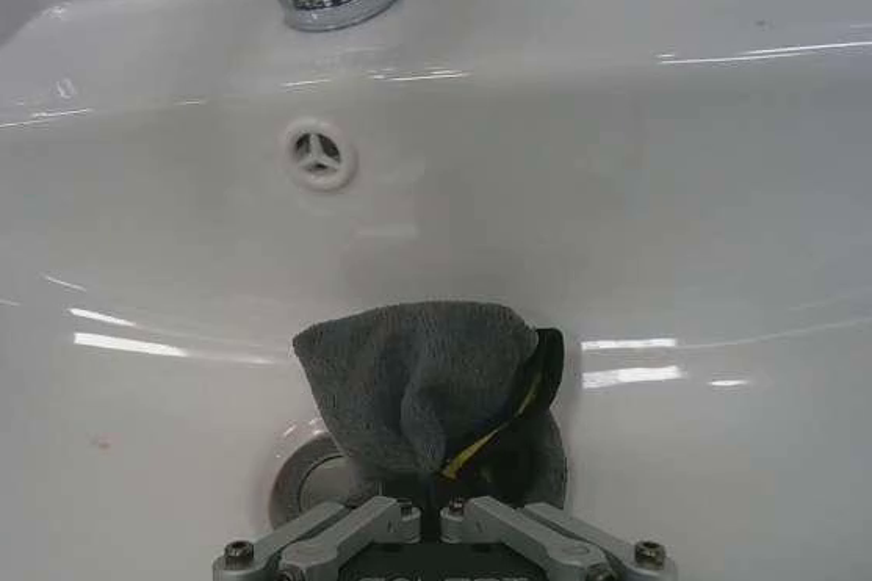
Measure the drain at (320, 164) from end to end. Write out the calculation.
Real span ≈ 2.6 cm
Endpoints: (320, 121), (320, 190)
Span in the image = 190 − 121 = 69 px
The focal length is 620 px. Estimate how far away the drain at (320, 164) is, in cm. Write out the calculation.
Depth = focal length × real span ÷ span in the image = 620 × 2.6 ÷ 69 = 23.4 cm
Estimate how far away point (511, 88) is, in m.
0.201
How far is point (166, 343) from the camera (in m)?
0.300
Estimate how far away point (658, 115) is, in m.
0.191
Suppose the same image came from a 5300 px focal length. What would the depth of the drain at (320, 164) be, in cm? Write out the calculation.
Depth = focal length × real span ÷ span in the image = 5300 × 2.6 ÷ 69 = 199.7 cm
